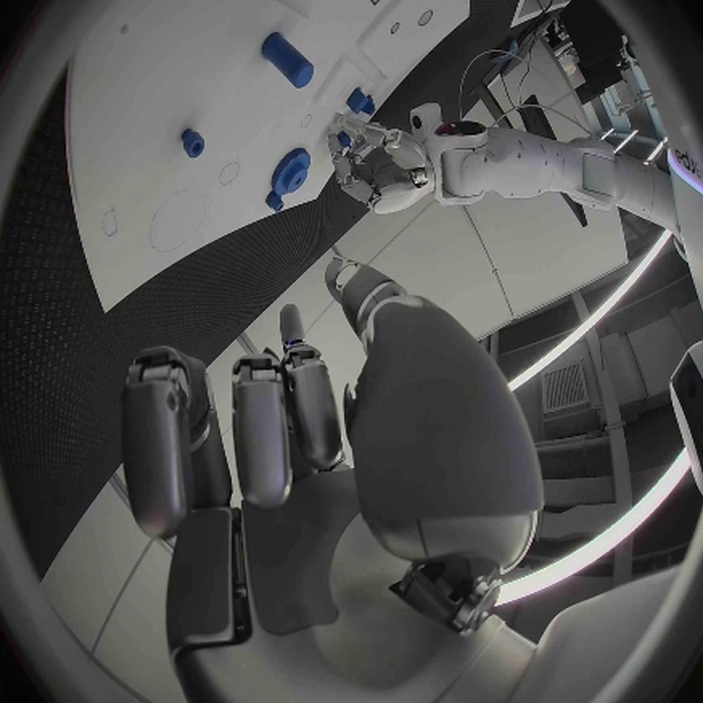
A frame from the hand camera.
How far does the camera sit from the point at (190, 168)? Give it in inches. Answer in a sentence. The distance between the lens and the point at (190, 168) is 4.7 in.
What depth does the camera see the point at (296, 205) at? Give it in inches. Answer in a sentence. In this image, the depth of the point at (296, 205) is roughly 13.8 in.
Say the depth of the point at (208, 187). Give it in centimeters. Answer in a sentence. Along the camera's viewing axis, the point at (208, 187) is 15.5 cm out.
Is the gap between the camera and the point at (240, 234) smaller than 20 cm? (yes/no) No
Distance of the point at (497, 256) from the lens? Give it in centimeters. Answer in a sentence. The z-distance from the camera to the point at (497, 256) is 89.2 cm.
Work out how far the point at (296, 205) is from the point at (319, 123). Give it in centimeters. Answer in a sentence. A string stretched from the point at (296, 205) to the point at (319, 123) would measure 16.0 cm.
